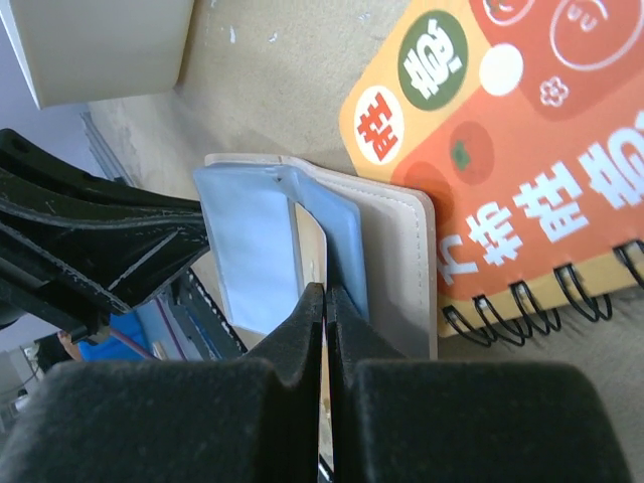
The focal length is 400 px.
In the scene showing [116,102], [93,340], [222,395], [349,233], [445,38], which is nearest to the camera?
[222,395]

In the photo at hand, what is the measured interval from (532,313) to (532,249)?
0.02 m

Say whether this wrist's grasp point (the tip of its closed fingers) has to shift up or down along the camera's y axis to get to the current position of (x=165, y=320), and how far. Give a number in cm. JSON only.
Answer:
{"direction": "down", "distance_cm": 8.6}

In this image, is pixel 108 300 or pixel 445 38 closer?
pixel 445 38

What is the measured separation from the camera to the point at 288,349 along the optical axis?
8.3cm

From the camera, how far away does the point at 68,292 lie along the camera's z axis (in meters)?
0.21

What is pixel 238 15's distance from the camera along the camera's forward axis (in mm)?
173

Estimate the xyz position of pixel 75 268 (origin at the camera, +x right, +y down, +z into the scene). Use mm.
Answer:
(-128, 11, 198)

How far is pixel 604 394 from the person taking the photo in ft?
0.31

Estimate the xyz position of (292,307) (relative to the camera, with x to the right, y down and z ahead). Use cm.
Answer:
(-1.8, 2.9, 19.3)

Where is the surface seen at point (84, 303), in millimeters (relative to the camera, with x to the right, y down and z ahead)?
(-134, 31, 214)

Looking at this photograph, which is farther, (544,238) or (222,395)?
(544,238)

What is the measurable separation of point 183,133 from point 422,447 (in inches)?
11.43

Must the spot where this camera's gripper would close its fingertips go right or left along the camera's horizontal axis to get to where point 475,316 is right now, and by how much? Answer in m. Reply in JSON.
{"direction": "right", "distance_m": 0.042}

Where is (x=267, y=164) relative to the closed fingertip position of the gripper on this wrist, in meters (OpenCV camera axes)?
(-0.027, -0.054, 0.033)

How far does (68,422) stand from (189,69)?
246mm

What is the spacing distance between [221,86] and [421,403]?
212mm

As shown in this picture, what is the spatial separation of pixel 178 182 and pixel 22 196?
16.2 cm

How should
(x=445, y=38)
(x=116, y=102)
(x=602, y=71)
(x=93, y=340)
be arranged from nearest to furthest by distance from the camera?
(x=602, y=71), (x=445, y=38), (x=93, y=340), (x=116, y=102)

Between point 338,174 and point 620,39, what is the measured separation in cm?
8.8

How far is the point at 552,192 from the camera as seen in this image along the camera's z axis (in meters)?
0.08

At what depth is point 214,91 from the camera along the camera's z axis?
218 mm

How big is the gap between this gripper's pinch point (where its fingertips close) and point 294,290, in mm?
41

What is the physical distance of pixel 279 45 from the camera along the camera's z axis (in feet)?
0.51

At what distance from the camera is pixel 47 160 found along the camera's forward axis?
19.6cm

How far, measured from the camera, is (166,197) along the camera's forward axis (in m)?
0.22

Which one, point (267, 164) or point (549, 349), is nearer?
point (549, 349)
